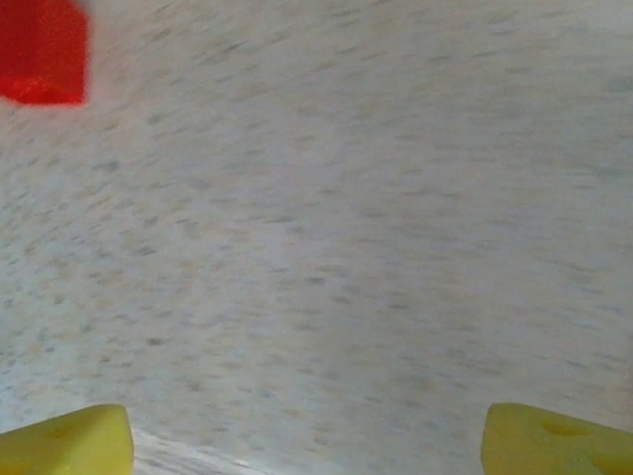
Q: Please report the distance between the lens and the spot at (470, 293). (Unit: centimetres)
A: 19.1 cm
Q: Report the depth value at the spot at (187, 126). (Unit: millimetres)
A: 208 mm
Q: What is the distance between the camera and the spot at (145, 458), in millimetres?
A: 207 mm
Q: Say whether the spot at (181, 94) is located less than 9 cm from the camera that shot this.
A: No
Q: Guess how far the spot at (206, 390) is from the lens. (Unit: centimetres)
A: 20.4 cm
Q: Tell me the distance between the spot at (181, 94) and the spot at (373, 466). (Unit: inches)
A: 6.4 in
